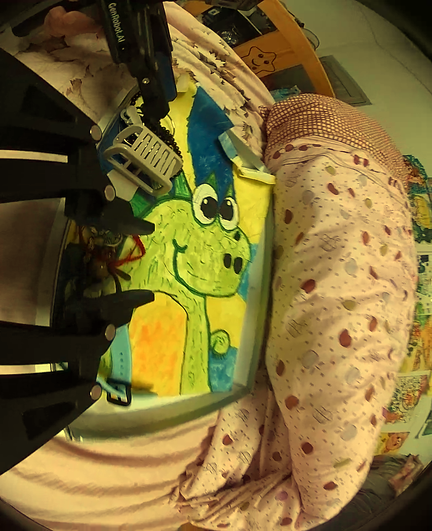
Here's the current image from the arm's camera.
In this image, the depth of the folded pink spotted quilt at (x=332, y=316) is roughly 18 centimetres.
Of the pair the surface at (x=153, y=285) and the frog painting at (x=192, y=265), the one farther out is the frog painting at (x=192, y=265).
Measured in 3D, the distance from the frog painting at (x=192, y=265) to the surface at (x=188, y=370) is 12 centimetres.
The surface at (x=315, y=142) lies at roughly 25 centimetres from the camera.
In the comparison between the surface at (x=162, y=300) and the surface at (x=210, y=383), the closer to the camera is the surface at (x=162, y=300).
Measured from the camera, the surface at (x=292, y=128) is 29 centimetres away.
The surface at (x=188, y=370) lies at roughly 21 centimetres from the camera.
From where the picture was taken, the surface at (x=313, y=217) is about 22 centimetres away.
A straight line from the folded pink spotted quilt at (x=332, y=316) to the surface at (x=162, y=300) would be 18 centimetres long.
